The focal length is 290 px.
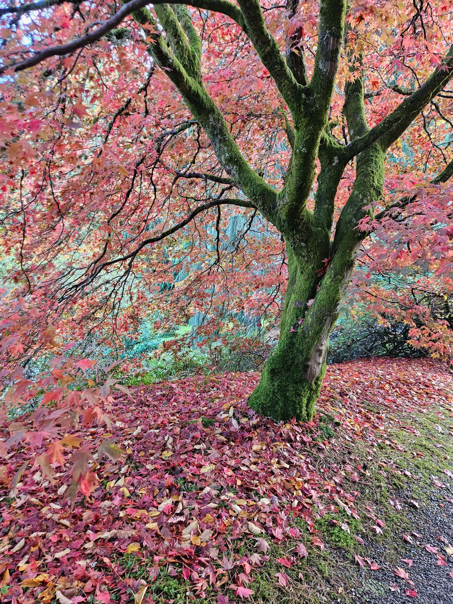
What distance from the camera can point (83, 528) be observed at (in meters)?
2.10

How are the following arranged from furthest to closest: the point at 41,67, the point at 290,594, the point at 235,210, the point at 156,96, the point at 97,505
the point at 235,210, the point at 156,96, the point at 41,67, the point at 97,505, the point at 290,594

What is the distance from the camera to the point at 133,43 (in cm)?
267

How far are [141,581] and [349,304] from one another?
95.2 inches

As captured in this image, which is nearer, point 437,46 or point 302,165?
point 302,165

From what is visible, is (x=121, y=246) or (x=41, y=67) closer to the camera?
(x=41, y=67)

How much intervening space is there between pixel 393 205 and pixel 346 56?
5.52 feet

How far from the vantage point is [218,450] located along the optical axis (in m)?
2.91

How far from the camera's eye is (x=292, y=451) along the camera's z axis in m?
2.96

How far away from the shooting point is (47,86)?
9.26 ft

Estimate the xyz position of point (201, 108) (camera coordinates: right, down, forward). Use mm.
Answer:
(-253, -1941, 2943)

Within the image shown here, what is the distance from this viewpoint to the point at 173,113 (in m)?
4.98

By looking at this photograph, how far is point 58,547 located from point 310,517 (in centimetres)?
185

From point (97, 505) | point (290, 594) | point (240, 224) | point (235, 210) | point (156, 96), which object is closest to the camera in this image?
point (290, 594)

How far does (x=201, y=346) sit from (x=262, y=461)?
3855mm

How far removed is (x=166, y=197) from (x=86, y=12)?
2151 millimetres

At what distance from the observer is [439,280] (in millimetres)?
6531

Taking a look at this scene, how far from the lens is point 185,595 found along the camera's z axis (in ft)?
5.69

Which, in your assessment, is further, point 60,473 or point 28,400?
point 28,400

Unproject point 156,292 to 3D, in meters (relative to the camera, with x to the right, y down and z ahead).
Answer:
(-1.72, -0.24, 7.26)

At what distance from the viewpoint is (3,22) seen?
7.05 feet

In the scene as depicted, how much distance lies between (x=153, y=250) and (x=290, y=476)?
472cm

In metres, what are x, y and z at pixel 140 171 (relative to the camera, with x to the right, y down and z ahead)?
(-1.28, -1.94, 4.37)
